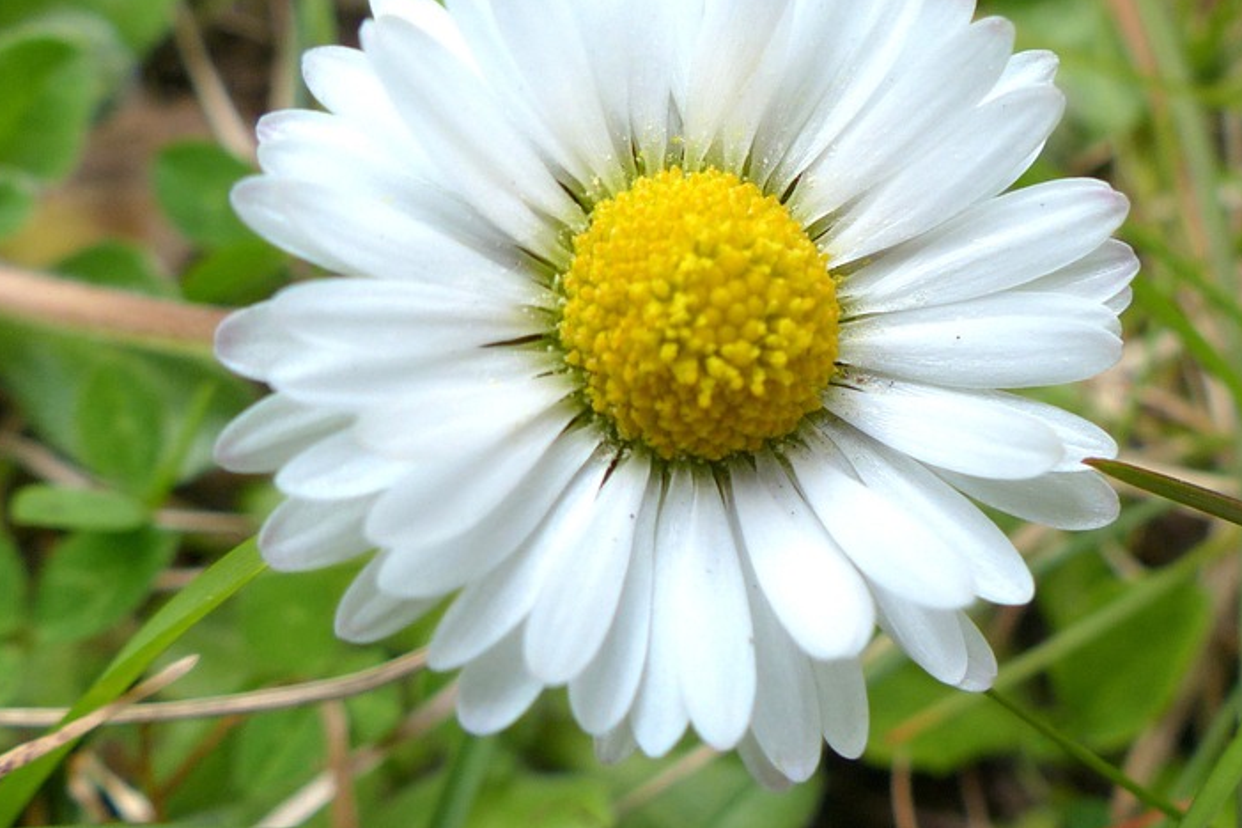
I'd like to know the distance between the white daisy at (672, 316) and the white petal at (991, 247). [centimetres] Answer in JSON.
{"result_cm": 0.8}

If I'm looking through this camera, how far away is the white petal at (991, 247)? [centimetres] Answer in JSON.
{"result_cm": 4.8}

Is point (576, 50) located more distant from the camera compared to point (994, 784)? Answer in JSON.
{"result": false}

What's the length of the vector from point (576, 50) to the flower disc floret at (698, 316)? [centimetres] Answer in JSON.
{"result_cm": 0.7}

Give me the range from the camera to the flower disc floret. [centimetres] Answer in JSON.
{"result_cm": 4.7}

Depth estimate for the white daisy, please. [centimetres] Answer in JSON.
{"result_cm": 4.7}

